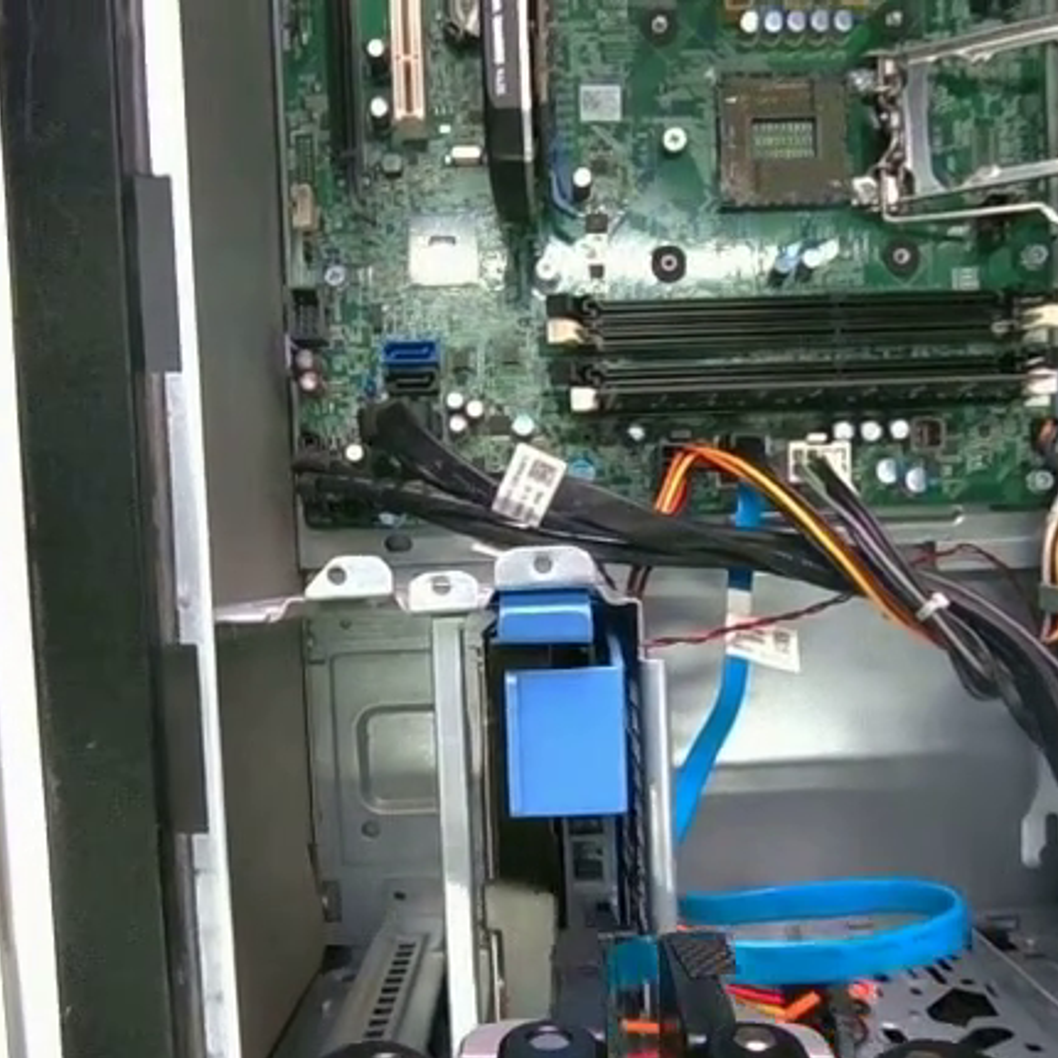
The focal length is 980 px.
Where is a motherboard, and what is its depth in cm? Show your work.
Location: (586, 227)
Endpoints: (289, 257), (1051, 257)
Apparent size = 1051 - 289 = 762 px
True size ≈ 24.3 cm
Distance from the camera = focal length * true size / apparent size = 980 * 24.3 / 762 = 31.3 cm
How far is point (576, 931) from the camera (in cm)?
18.0
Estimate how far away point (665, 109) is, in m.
0.31
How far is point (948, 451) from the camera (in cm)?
31.5
